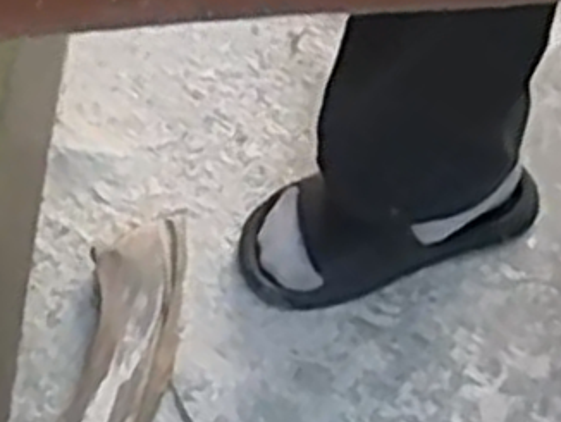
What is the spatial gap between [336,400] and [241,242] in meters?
0.169

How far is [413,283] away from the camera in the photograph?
3.496 feet

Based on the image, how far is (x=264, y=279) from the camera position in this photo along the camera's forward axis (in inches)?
41.32

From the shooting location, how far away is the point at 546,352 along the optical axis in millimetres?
1053

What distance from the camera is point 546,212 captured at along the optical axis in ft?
3.600

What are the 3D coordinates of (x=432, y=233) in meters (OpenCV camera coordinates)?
(0.132, 0.019, 1.030)

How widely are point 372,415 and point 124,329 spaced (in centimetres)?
22.6

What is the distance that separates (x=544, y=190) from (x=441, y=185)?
13.6 cm

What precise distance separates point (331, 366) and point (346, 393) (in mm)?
28

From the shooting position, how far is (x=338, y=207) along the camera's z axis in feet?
3.367

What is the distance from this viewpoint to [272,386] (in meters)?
1.020

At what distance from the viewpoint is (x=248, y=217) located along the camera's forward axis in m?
1.085

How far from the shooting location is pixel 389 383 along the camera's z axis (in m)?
1.027

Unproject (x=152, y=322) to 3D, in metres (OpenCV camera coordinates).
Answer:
(-0.113, 0.098, 1.024)

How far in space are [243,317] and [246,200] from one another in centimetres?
11.3

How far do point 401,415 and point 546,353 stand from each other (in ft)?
0.474

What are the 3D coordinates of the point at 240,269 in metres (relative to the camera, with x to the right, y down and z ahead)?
(-0.037, 0.053, 1.063)

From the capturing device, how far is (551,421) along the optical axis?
3.347 ft
